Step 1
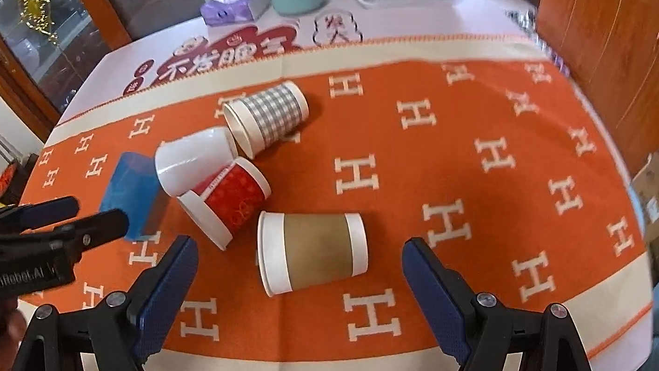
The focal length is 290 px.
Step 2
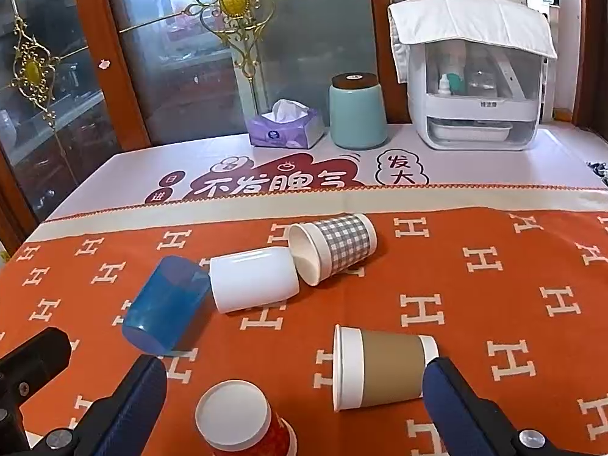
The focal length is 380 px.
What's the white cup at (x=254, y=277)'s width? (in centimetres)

6.5 cm

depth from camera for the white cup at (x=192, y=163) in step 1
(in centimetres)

31.2 cm

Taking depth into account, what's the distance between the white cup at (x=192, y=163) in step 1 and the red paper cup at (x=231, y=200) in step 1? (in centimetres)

8.3 cm

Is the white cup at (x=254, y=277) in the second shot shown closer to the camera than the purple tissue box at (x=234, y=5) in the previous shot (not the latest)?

yep

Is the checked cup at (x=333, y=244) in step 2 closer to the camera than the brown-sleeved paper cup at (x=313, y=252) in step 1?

nope

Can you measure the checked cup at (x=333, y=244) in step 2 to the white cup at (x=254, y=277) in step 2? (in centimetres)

9.5 cm

